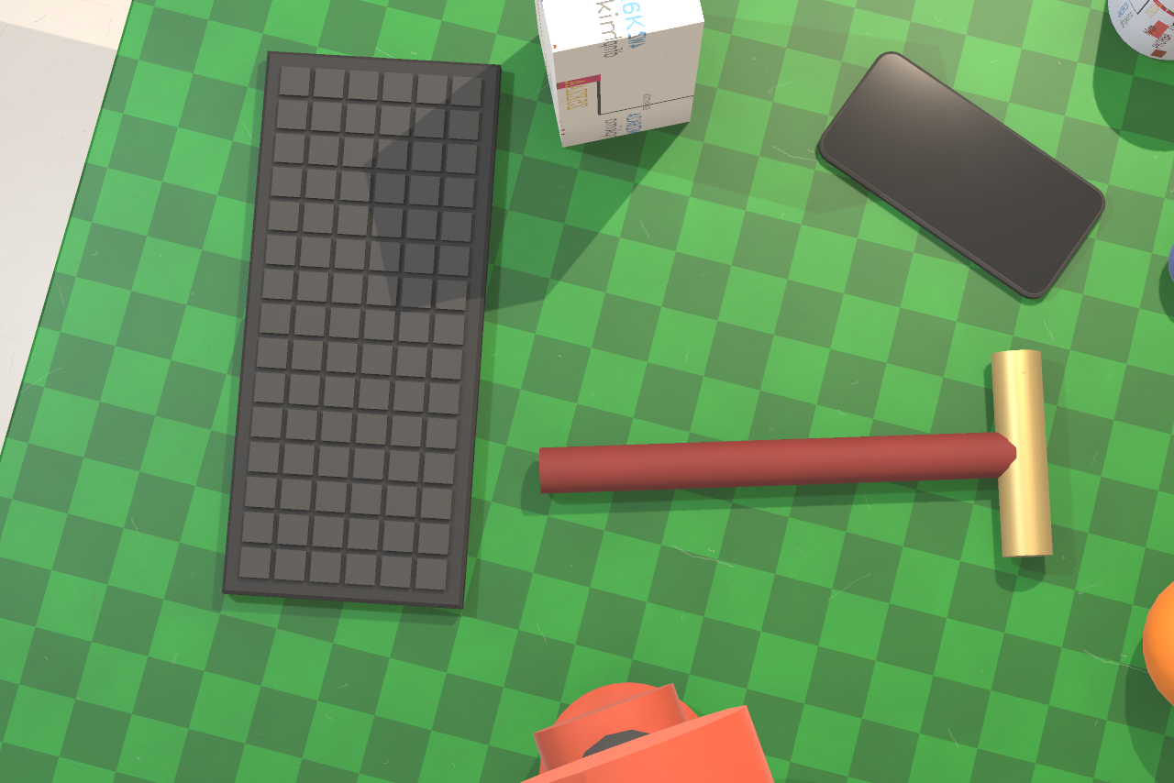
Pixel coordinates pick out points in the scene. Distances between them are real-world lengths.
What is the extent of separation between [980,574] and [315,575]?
360 mm

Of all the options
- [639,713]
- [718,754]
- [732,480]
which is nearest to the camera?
[718,754]

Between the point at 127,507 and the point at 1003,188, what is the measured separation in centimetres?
51.2

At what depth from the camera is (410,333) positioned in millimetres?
1156

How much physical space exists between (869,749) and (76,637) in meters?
0.434

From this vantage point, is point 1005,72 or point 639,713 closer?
point 639,713

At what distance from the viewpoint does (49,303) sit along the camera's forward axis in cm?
117.8

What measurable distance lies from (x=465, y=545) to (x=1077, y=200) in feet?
1.264

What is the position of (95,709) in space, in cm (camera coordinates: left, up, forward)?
(26.6, -17.2, 115.1)

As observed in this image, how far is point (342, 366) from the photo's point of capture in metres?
1.154

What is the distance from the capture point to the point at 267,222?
3.830 feet

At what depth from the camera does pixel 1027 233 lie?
3.830ft

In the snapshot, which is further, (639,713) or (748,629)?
(748,629)

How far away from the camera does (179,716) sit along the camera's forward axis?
115.0 centimetres

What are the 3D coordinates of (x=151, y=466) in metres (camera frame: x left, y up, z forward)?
(0.239, -0.041, 1.166)

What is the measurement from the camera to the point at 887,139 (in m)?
1.175

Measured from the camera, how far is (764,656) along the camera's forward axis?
115.0 cm
